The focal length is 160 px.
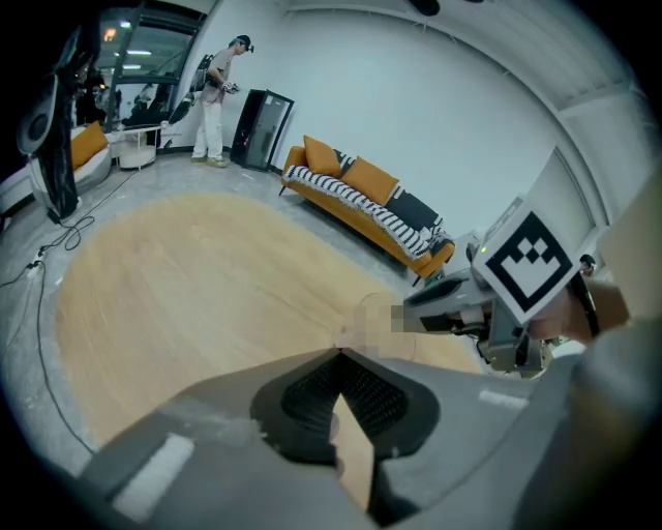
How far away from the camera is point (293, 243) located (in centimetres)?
32.3

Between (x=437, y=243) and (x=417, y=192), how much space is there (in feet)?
2.26

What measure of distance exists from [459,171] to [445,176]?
0.555 ft

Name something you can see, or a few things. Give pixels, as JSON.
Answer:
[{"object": "glass", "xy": [374, 311]}]

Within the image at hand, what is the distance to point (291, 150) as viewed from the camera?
3.873 ft

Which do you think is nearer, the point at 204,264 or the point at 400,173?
the point at 204,264

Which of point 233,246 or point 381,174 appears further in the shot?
point 381,174

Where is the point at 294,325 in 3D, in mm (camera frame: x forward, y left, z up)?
(203, 59, -76)

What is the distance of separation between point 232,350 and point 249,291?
0.280ft

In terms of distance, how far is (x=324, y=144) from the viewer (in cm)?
126.4

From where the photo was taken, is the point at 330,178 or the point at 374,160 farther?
the point at 374,160

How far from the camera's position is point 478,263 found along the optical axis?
0.300 ft

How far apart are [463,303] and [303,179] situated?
4.759ft

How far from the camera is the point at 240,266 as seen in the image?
0.22 metres

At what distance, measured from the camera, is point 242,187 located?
1.29 metres

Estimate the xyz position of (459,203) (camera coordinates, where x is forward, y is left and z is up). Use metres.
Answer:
(1.357, -1.324, 0.722)

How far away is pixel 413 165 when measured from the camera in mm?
1366

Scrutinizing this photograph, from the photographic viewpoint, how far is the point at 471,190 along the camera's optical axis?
1.24m
